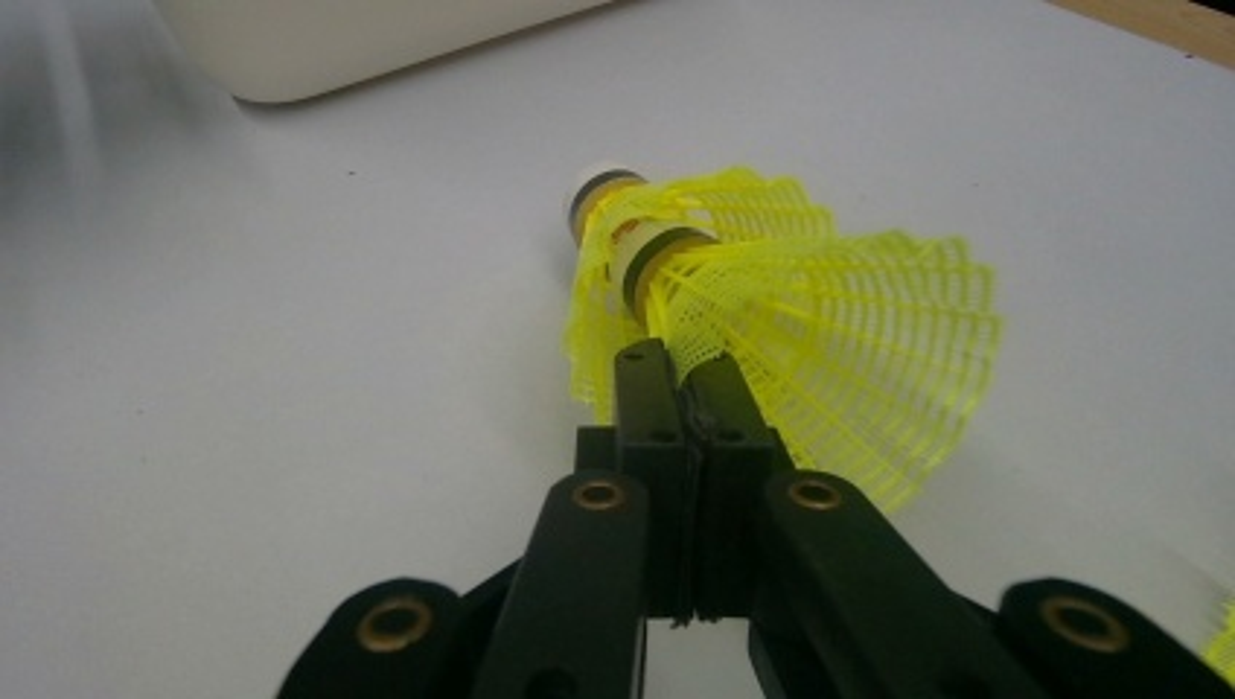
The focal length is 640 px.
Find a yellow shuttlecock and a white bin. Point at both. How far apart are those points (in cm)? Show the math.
Yellow shuttlecock: at (814, 350), depth ≈ 15.7 cm
White bin: at (380, 45), depth ≈ 24.2 cm
Difference in the image plane ≈ 18.2 cm
Depth difference = 24.2 − 15.7 = 8.5 cm
Straight-line distance = √(difference in the image plane² + depth difference²) = √(18.2² + 8.5²) = 20.1 cm
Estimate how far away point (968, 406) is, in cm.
14.8
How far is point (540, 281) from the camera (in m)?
0.186
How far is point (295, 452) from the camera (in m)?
0.154
